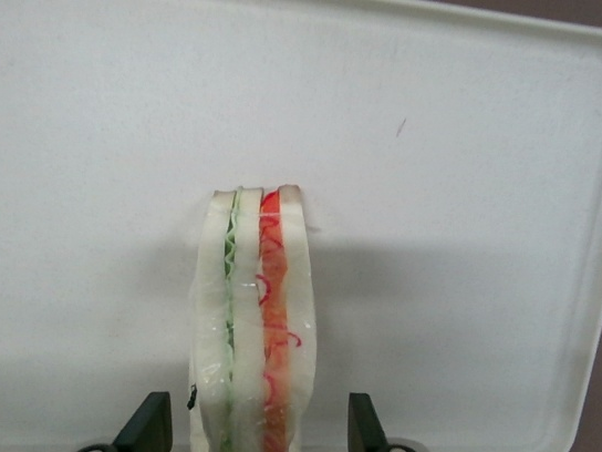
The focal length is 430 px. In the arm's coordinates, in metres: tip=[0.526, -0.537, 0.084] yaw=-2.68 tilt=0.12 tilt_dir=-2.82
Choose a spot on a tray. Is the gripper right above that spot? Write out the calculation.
Tray: pixel (462, 144)
Where the gripper would land: (262, 409)
Gap right in the image ≈ 0.114 m
Gap up in the image ≈ 0.106 m
Image right, in the arm's axes = (cos(yaw), sin(yaw)) = (cos(-2.68), sin(-2.68)) = (-0.895, -0.445)
Image up, in the arm's axes = (-sin(yaw), cos(yaw)) = (0.445, -0.895)
Move = gap right × image right + gap up × image up = 0.114 × (-0.895, -0.445) + 0.106 × (0.445, -0.895) = (-0.055, -0.146) m
New position = tip + move = (0.526, -0.537) + (-0.055, -0.146) = (0.471, -0.683) m
Distance to move = √((-0.055)² + (-0.146)²) = 0.156 m
Lined up (within 0.02 m)? 0.156 ≥ 0.02, so no
